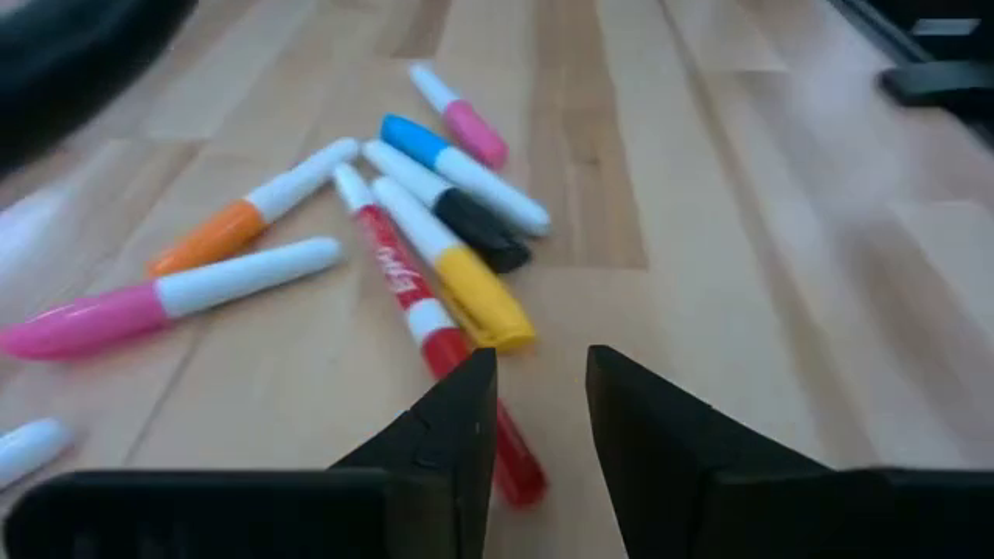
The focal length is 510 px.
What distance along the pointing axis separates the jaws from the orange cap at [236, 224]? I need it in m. 0.064 m more.
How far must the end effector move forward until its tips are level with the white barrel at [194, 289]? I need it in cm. 3.6 cm forward.
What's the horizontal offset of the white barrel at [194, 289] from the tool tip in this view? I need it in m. Estimate: 0.097 m to the left.
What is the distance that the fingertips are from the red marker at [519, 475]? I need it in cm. It measures 2.3 cm.
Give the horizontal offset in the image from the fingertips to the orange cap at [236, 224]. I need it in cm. About 9.6 cm to the left, I think.
